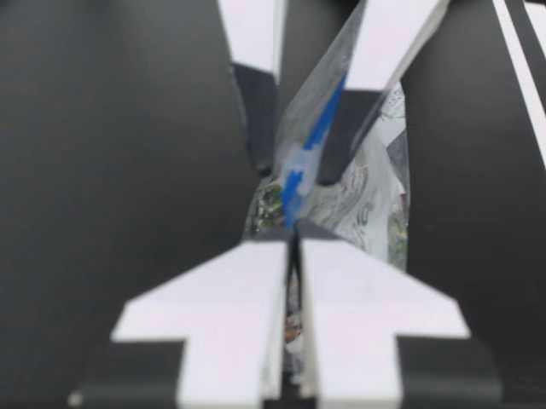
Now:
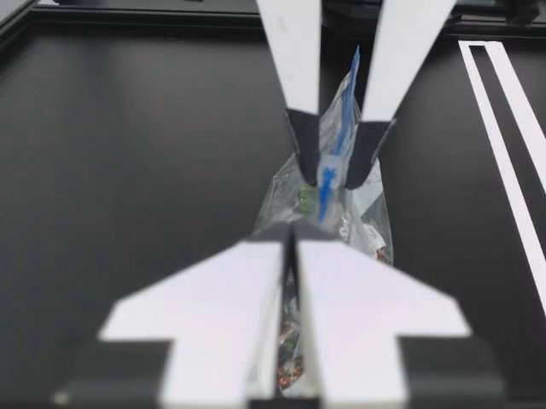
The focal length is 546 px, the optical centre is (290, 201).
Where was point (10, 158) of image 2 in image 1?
out of view
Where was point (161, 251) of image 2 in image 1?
[162, 194]
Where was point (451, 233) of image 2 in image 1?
[478, 184]
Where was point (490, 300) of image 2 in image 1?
[520, 255]
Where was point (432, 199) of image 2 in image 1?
[457, 147]
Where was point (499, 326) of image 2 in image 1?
[529, 284]
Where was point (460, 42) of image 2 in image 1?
out of view
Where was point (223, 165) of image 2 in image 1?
[231, 105]
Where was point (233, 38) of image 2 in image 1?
out of view
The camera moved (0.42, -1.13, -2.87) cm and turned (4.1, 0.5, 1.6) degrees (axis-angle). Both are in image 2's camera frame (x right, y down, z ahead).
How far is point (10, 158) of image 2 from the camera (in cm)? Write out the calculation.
Match in image 1: out of view, so can't triangulate
Depth by eye ~ 43.4 cm
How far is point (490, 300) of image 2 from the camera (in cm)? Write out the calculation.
Match in image 1: (520, 255)
Lens distortion: small
Corrected for the turn = (520, 255) rotated by (-4.1, -0.5, -1.6) degrees = (518, 288)
Parallax in x = 518 - 490 = 28 px
Pixels from centre = 518 - 290 = 228 px
Depth = (focal length * move right - pixels from centre * move ahead) / parallax = (546 * 0.42 - 228 * (-2.87)) / 28 = (229.32 - (-654.36)) / 28 = 883.68 / 28 = 31.6 cm
